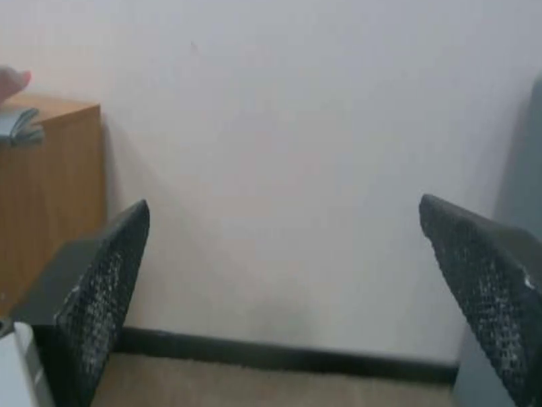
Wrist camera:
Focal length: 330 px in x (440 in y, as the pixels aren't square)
How far off is the spot at pixel x=409, y=145 from whoever took this picture?
(a) 0.672 m
(b) 0.363 m
Answer: (a)
How far off is the spot at pixel x=253, y=339 from whoever took this picture?
(a) 0.773 m
(b) 0.494 m
(c) 0.316 m
(d) 1.208 m
Answer: (a)
How far off is the spot at pixel x=341, y=361 from whoever took this picture?
(a) 0.552 m
(b) 0.807 m
Answer: (b)
How far off is the spot at pixel x=515, y=54 from whoever took this picture?
(a) 0.635 m
(b) 1.038 m
Answer: (a)
How far off is the spot at pixel x=206, y=282 from whoever took this picture?
(a) 0.125 m
(b) 0.224 m
(c) 0.403 m
(d) 0.725 m
Answer: (d)
